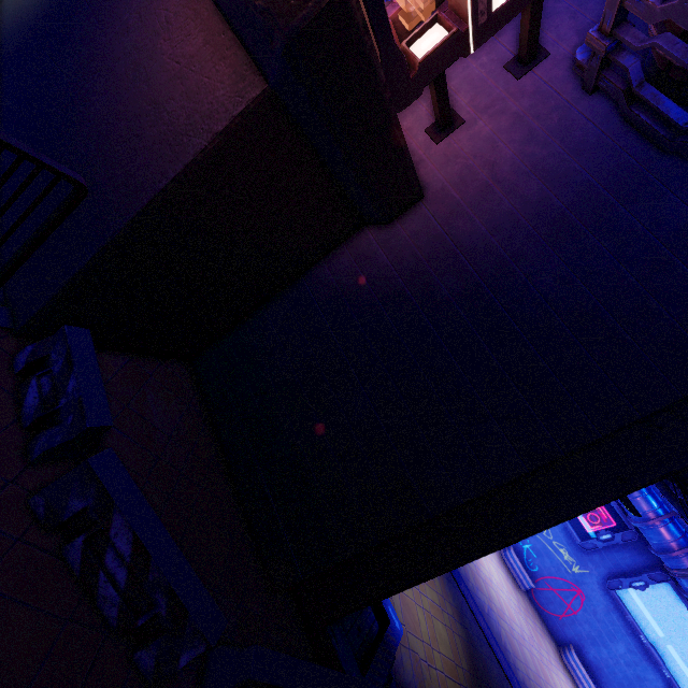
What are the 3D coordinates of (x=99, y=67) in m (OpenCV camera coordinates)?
(-3.51, -3.97, 4.94)

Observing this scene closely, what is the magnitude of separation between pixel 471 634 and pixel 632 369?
11712 millimetres

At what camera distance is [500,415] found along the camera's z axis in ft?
16.2

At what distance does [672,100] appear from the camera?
465cm

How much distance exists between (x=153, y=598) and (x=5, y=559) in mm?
1479

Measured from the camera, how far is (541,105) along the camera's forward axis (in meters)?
5.37

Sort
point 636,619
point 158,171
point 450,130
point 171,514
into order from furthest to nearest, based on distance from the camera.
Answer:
point 636,619 → point 450,130 → point 171,514 → point 158,171

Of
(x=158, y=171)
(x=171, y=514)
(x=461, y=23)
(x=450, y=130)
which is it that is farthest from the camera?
(x=450, y=130)

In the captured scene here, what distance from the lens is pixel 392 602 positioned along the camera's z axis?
8.70 meters

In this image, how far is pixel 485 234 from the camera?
17.7 ft

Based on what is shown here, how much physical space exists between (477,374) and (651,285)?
2437 millimetres

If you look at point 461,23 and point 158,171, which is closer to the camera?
point 158,171

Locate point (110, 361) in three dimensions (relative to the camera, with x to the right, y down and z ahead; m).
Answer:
(-3.92, 0.30, 5.77)

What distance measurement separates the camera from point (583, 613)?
20.4m

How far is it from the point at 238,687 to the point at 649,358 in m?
6.36

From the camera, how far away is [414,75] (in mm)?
4605

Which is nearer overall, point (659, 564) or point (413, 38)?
point (413, 38)

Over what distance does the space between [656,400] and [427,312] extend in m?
3.09

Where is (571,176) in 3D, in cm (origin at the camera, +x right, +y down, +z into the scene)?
(333, -245, 504)

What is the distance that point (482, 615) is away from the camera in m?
13.0

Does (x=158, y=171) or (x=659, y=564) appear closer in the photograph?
(x=158, y=171)

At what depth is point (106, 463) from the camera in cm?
390

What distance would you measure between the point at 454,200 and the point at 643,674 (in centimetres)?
2865
